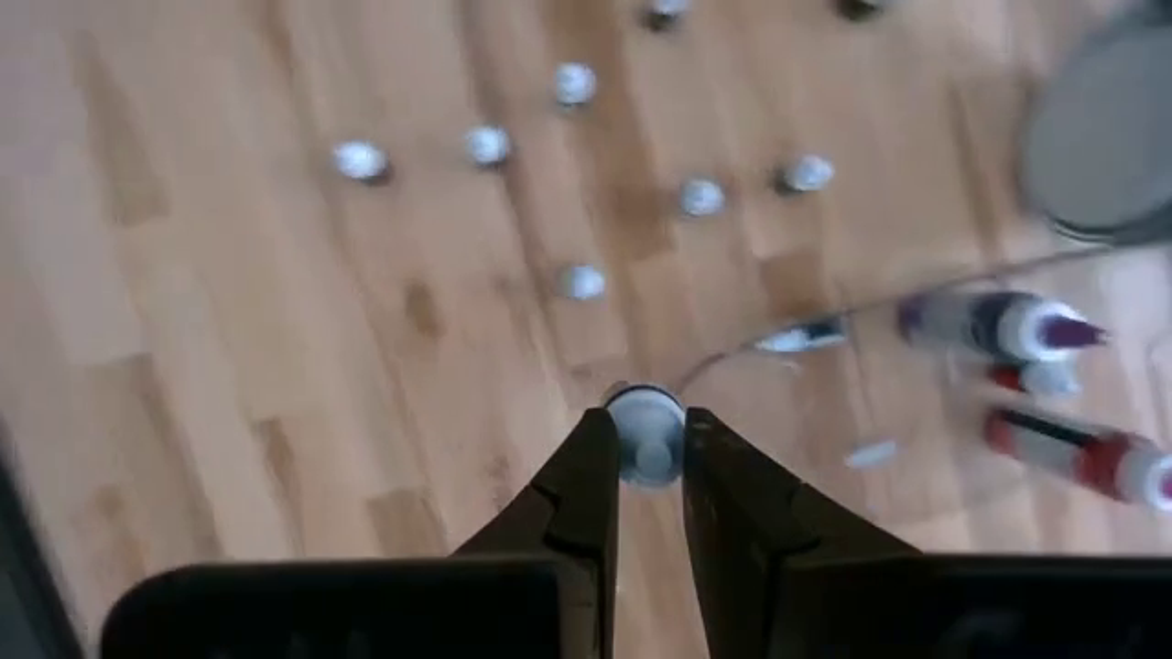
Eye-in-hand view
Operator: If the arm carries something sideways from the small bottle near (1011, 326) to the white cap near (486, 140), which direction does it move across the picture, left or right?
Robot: left
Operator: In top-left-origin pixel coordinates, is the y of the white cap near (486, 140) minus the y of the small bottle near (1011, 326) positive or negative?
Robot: negative
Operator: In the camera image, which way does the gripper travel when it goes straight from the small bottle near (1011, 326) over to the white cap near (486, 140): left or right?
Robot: left
